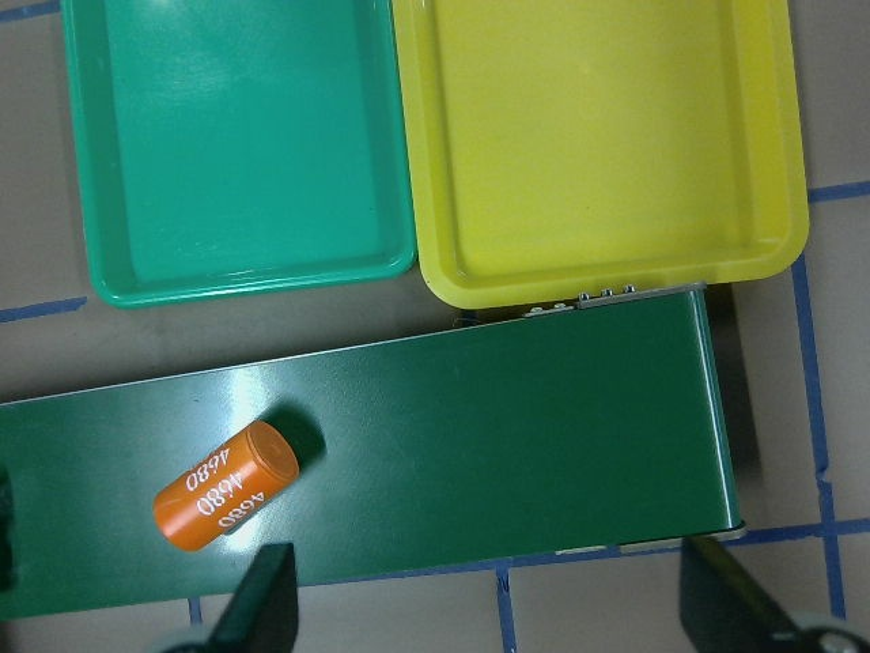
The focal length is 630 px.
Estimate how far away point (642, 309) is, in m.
0.396
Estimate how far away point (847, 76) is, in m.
0.444
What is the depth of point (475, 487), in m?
0.408
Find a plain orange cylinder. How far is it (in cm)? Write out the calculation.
Position in the image: (227, 486)
Opposite edges: (165, 534), (285, 441)
Size in pixels = √((285 - 165)² + (534 - 441)²) = 152 px
Physical size ≈ 9.8 cm
Depth = focal length × physical size / size in pixels = 630 × 9.8 / 152 = 40.6 cm
